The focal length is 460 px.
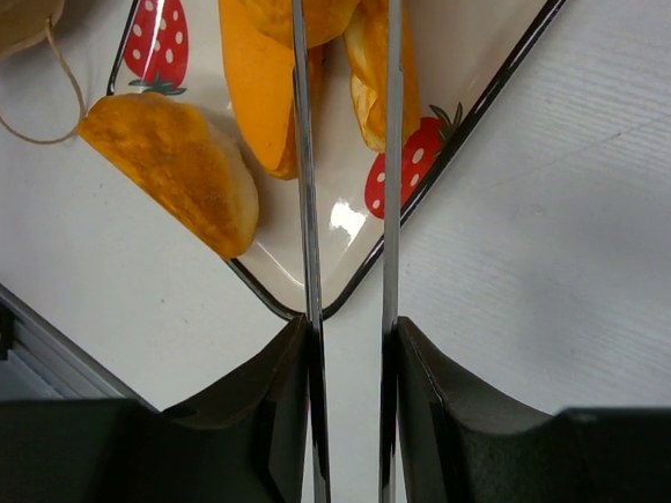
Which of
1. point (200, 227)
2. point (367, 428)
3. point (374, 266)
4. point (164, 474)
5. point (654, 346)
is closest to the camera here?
point (164, 474)

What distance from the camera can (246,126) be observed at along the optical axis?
0.262 metres

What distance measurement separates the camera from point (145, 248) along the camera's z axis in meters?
0.409

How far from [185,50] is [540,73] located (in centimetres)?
25.1

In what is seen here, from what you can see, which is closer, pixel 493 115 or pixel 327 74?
pixel 493 115

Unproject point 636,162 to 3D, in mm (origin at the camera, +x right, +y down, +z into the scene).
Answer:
(141, -42, 205)

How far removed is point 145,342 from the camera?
433mm

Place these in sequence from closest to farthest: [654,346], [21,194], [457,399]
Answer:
[457,399], [654,346], [21,194]

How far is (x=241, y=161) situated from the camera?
0.956 feet

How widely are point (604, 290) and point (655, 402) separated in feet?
0.201

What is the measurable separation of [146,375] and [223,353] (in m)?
0.116

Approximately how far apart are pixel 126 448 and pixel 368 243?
0.837 ft

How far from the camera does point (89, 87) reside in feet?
1.351

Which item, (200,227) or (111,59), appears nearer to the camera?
(200,227)

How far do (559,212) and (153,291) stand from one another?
0.339 meters

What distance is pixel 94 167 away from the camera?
42.8 cm

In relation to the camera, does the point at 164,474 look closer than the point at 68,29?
Yes

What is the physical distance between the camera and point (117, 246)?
431mm

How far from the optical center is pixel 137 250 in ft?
1.363

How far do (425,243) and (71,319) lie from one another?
416 millimetres

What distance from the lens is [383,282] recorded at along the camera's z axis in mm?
290

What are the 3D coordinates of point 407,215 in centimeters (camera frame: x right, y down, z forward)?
(4.1, -2.0, 25.6)

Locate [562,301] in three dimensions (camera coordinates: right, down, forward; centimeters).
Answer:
(11.9, 2.6, 23.2)
